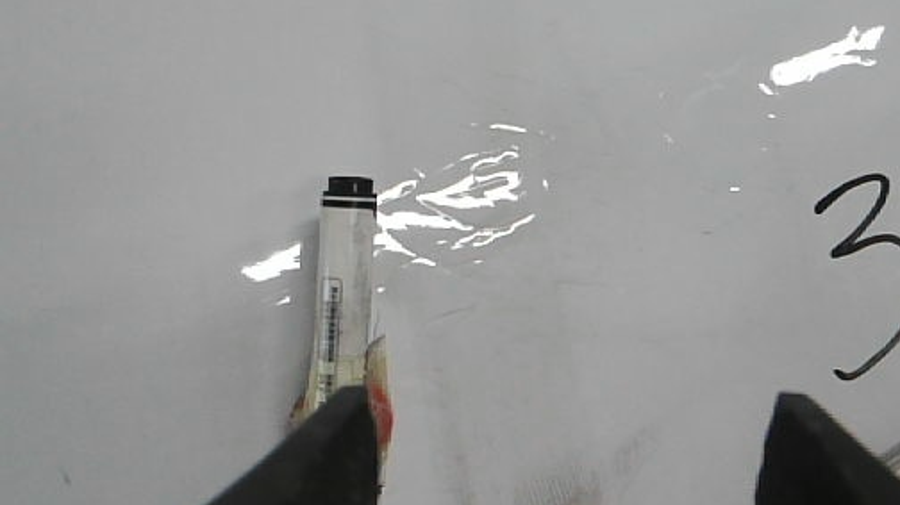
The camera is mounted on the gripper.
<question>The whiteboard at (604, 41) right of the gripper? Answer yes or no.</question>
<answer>Yes.</answer>
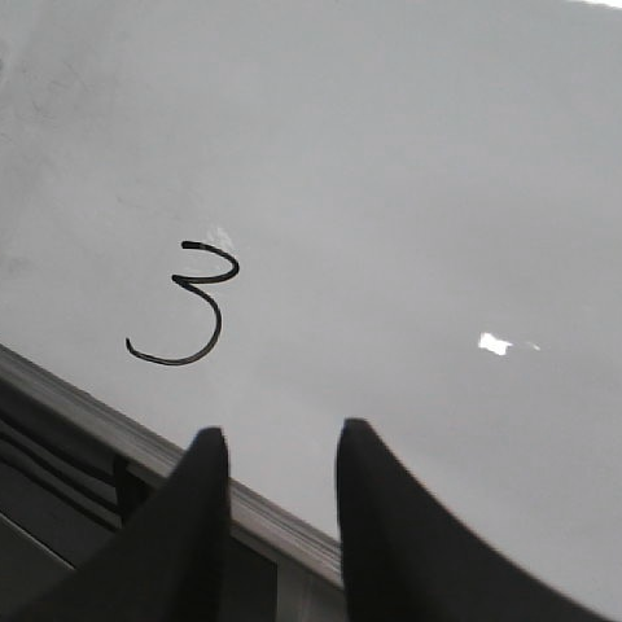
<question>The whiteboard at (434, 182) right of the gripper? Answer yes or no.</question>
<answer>Yes.</answer>
